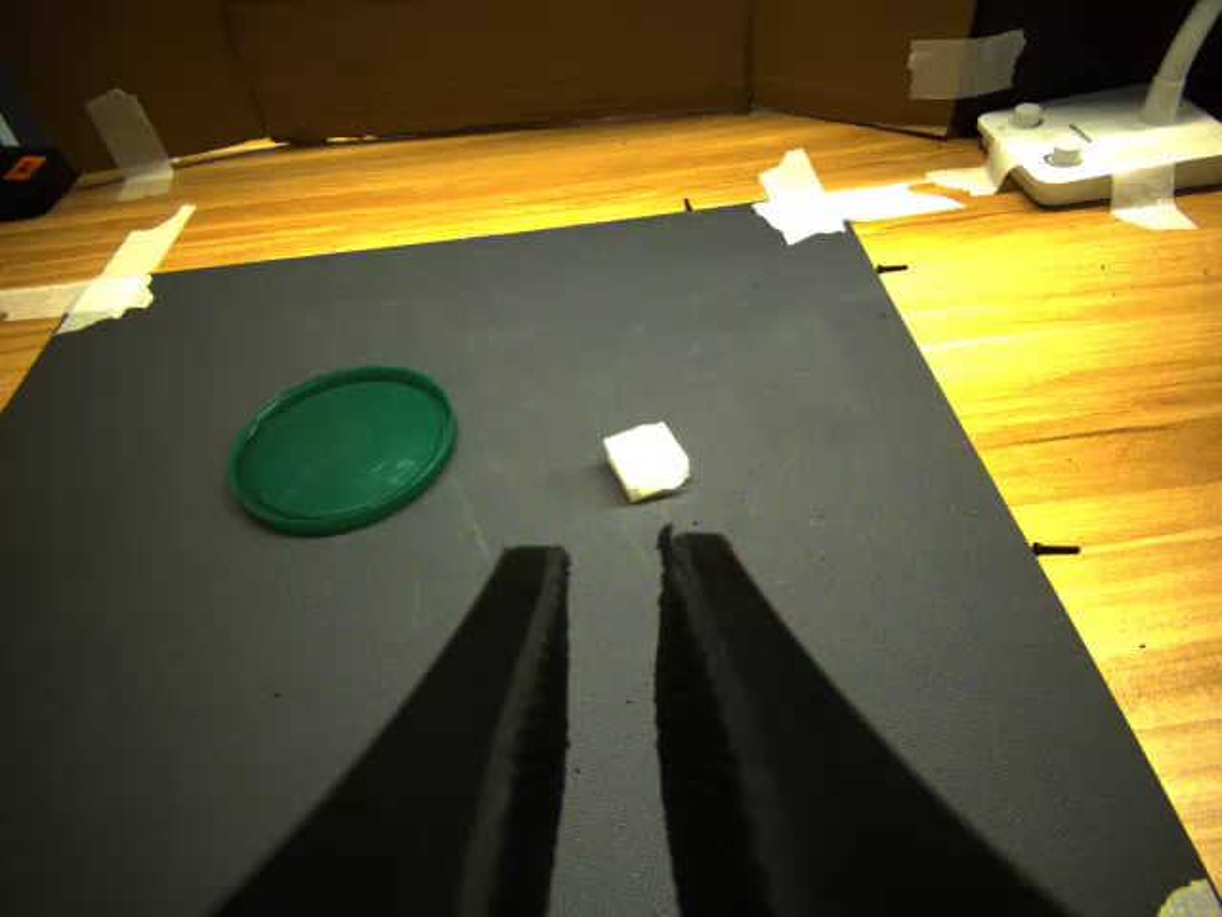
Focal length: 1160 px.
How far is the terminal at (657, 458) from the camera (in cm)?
37.1
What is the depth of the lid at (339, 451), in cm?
37.8
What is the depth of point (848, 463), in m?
0.358
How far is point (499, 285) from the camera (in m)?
0.453
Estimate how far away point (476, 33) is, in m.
0.563
